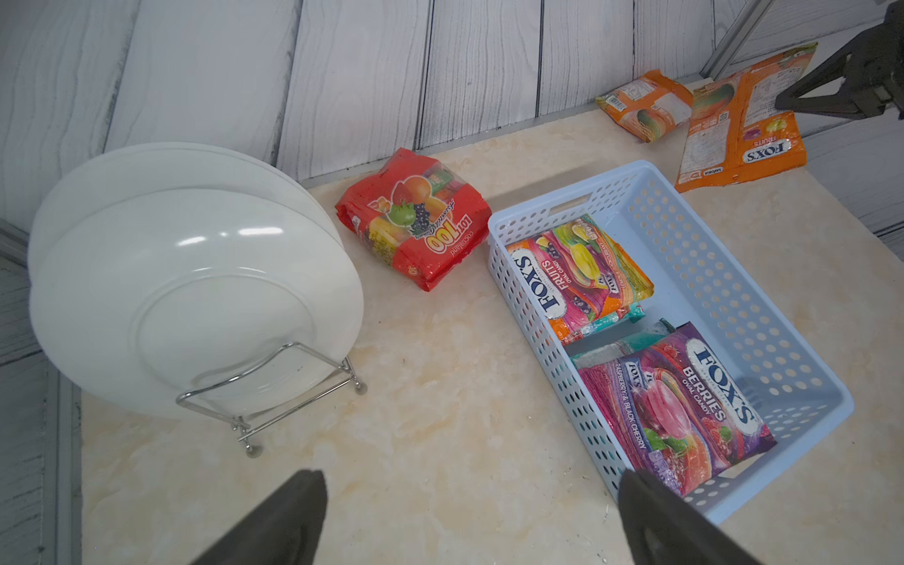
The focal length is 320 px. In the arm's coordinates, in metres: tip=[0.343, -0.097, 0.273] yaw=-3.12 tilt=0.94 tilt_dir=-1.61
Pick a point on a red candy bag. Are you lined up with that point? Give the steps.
Red candy bag: pixel (416, 220)
Going straight down, the gripper lands at: (441, 472)
Offset right in the picture ≈ -0.039 m
Offset up in the picture ≈ 0.258 m
Picture right, in the arm's axes = (cos(yaw), sin(yaw)) = (cos(-3.12), sin(-3.12)) = (-1.000, -0.022)
Picture up, in the arm's axes = (-sin(yaw), cos(yaw)) = (0.022, -1.000)
Move = offset right · picture right + offset up · picture up = -0.039 · (-1.000, -0.022) + 0.258 · (0.022, -1.000) = (0.045, -0.257) m
New position = tip + move = (0.343, -0.097) + (0.045, -0.257) = (0.388, -0.354) m
Length of the move = √(0.045² + (-0.257)²) = 0.261 m
Lined up (within 0.02 m)? 0.261 ≥ 0.02, so no
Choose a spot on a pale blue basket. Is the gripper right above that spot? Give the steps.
Pale blue basket: pixel (732, 274)
Going straight down, the gripper lands at: (441, 472)
Offset right in the picture ≈ 0.331 m
Offset up in the picture ≈ 0.192 m
Picture right, in the arm's axes = (cos(yaw), sin(yaw)) = (cos(-3.12), sin(-3.12)) = (-1.000, -0.022)
Picture up, in the arm's axes = (-sin(yaw), cos(yaw)) = (0.022, -1.000)
Move = offset right · picture right + offset up · picture up = 0.331 · (-1.000, -0.022) + 0.192 · (0.022, -1.000) = (-0.327, -0.199) m
New position = tip + move = (0.343, -0.097) + (-0.327, -0.199) = (0.016, -0.296) m
Length of the move = √((-0.327)² + (-0.199)²) = 0.383 m
Lined up (within 0.02 m)? 0.383 ≥ 0.02, so no
